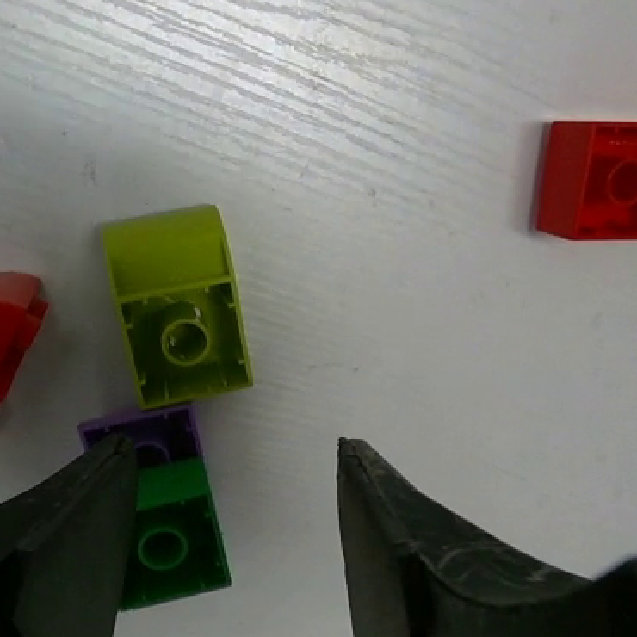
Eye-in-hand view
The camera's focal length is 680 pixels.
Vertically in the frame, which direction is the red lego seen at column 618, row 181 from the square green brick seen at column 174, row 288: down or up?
Up.
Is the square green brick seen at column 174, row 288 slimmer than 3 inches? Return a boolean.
True
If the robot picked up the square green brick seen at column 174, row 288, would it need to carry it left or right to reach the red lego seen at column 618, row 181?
Right.
